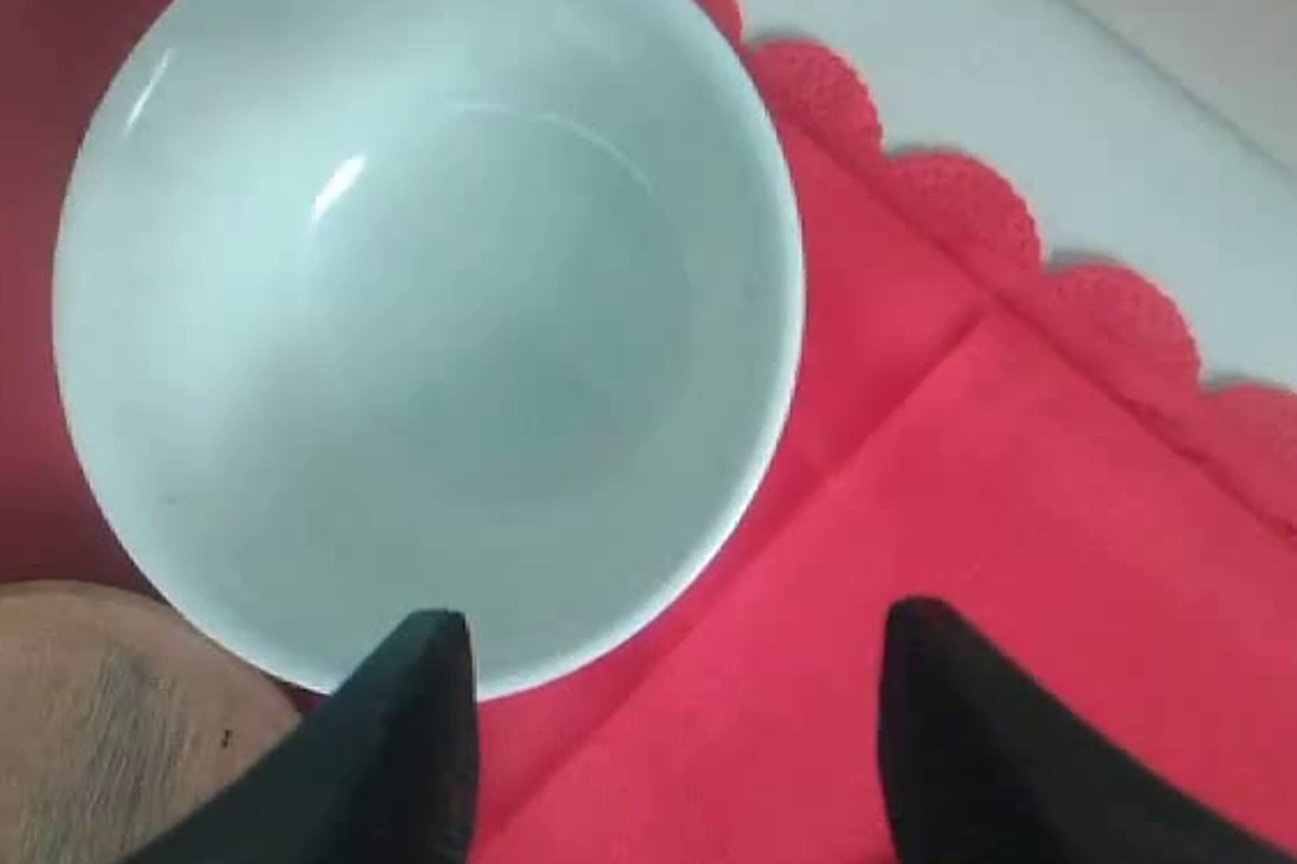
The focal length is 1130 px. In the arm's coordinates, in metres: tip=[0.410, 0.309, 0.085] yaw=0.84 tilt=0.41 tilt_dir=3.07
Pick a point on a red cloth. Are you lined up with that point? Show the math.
Red cloth: pixel (1005, 441)
Where the gripper would land: (792, 532)
Error right in the image ~ 0.038 m
Error up in the image ~ 0.019 m
Image right, in the arm's axes = (cos(yaw), sin(yaw)) = (cos(0.84), sin(0.84)) = (0.667, 0.745)
Image up, in the arm's axes = (-sin(yaw), cos(yaw)) = (-0.745, 0.667)
Move = error right * image right + error up * image up = 0.038 * (0.667, 0.745) + 0.019 * (-0.745, 0.667) = (0.011, 0.041) m
Goal = tip + move = (0.410, 0.309) + (0.011, 0.041) = (0.421, 0.350) m
Distance to move = sqrt(0.011**2 + 0.041**2) = 0.042 m
Lined up (within 0.02 m)? 0.042 >= 0.02, so no
